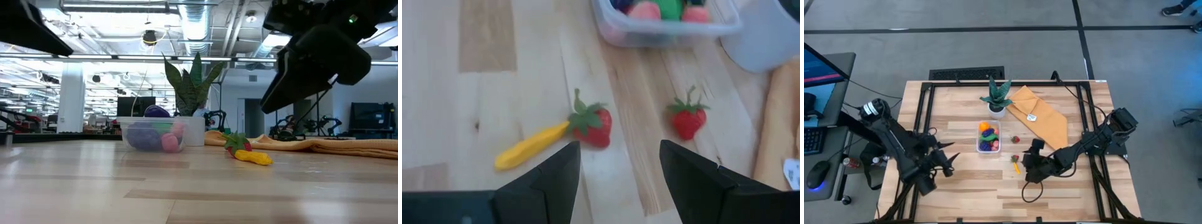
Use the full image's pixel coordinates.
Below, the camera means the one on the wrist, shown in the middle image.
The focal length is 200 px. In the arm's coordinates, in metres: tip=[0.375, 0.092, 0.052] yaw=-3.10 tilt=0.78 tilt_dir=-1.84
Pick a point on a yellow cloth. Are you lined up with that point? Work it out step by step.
Yellow cloth: pixel (781, 121)
Where the gripper would land if lowered straight down: (590, 163)
Offset right in the picture ≈ 0.242 m
Offset up in the picture ≈ 0.060 m
Picture right, in the arm's axes = (cos(yaw), sin(yaw)) = (cos(-3.10), sin(-3.10)) = (-0.999, -0.042)
Picture up, in the arm's axes = (-sin(yaw), cos(yaw)) = (0.042, -0.999)
Move = offset right · picture right + offset up · picture up = 0.242 · (-0.999, -0.042) + 0.060 · (0.042, -0.999) = (-0.239, -0.070) m
Target = tip + move = (0.375, 0.092) + (-0.239, -0.070) = (0.136, 0.022) m
Length of the move = √((-0.239)² + (-0.070)²) = 0.249 m
Lined up (within 0.02 m)? 0.249 ≥ 0.02, so no
